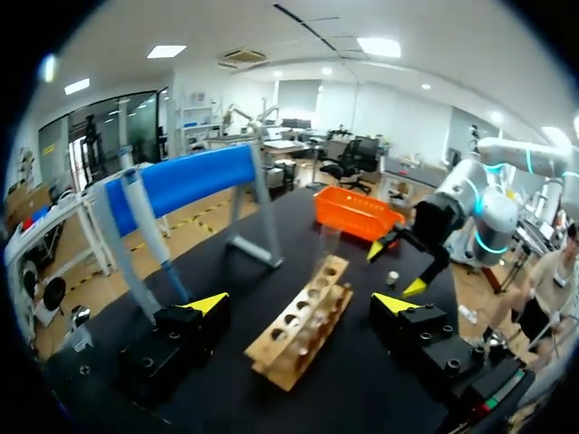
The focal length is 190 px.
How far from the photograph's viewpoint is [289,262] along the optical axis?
460mm

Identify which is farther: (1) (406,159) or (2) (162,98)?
(2) (162,98)

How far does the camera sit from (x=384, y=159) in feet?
7.54

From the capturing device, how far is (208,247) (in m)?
0.47

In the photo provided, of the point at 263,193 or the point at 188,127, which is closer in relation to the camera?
the point at 263,193

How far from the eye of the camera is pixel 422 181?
5.075 ft

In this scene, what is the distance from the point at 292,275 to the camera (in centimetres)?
42.5

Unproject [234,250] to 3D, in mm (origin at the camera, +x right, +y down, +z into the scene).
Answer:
(-167, 61, 477)

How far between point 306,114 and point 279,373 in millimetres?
6040

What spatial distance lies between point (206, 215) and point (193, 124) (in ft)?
9.39

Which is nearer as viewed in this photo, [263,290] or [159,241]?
[159,241]

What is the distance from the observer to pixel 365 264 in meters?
0.48

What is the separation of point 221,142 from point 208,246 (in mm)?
2734

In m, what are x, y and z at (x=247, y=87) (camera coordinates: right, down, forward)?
(-1.519, -4.076, 4.381)

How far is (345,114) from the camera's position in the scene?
4553 mm

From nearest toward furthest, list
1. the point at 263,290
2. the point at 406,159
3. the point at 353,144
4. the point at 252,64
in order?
the point at 263,290 < the point at 353,144 < the point at 406,159 < the point at 252,64

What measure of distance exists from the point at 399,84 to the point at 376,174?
248.5 cm

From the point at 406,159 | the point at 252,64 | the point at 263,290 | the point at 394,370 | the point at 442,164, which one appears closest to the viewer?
the point at 394,370

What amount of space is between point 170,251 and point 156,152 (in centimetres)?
461.2

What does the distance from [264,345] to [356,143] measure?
2.69 metres

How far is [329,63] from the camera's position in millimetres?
2918

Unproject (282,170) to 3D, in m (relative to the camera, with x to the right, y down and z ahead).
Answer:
(-0.245, -0.824, 2.728)

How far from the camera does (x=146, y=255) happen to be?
4.509ft
